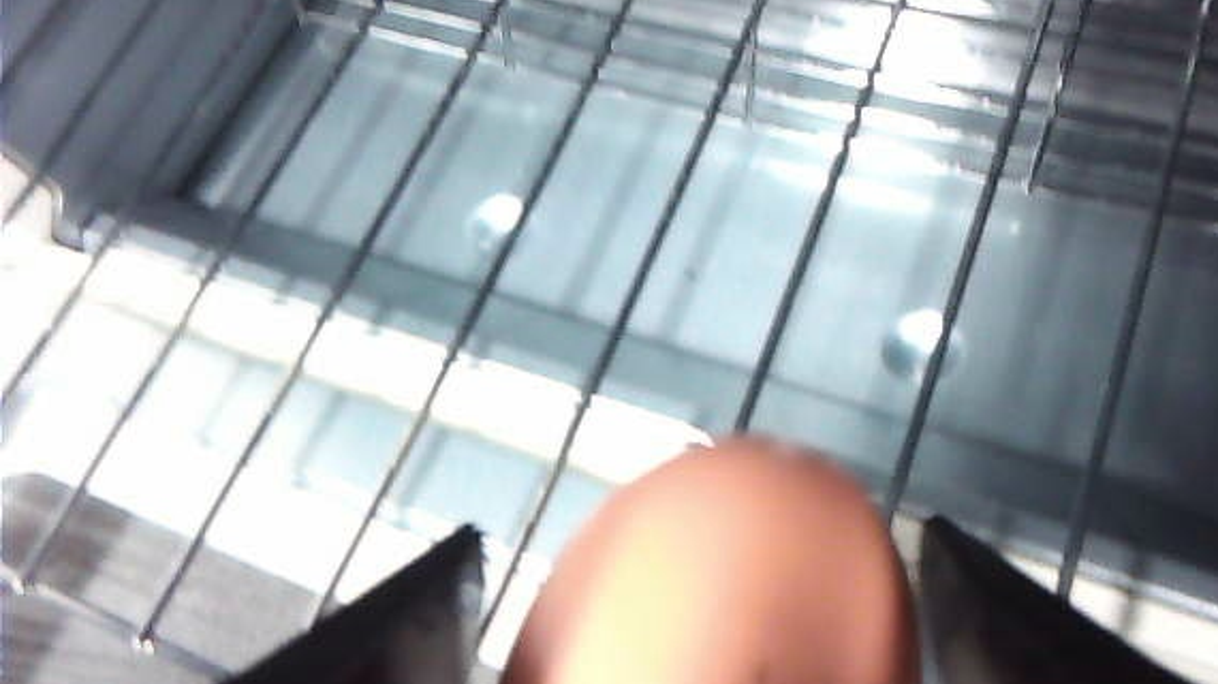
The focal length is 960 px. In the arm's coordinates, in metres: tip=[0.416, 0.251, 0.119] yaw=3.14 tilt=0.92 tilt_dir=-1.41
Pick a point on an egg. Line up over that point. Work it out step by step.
Egg: at (708, 653)
Where the gripper would land: (708, 550)
Gap right in the picture ≈ 0.004 m
Gap up in the picture ≈ -0.017 m
Picture right, in the arm's axes = (cos(yaw), sin(yaw)) = (cos(3.14), sin(3.14)) = (-1.000, 0.002)
Picture up, in the arm's axes = (-sin(yaw), cos(yaw)) = (-0.002, -1.000)
Move = gap right * picture right + gap up * picture up = 0.004 * (-1.000, 0.002) + (-0.017) * (-0.002, -1.000) = (-0.004, 0.017) m
Target = tip + move = (0.416, 0.251) + (-0.004, 0.017) = (0.412, 0.268) m
Distance to move = sqrt((-0.004)^2 + 0.017^2) = 0.017 m
Already lined up (within 0.02 m)? 0.017 < 0.02, so yes
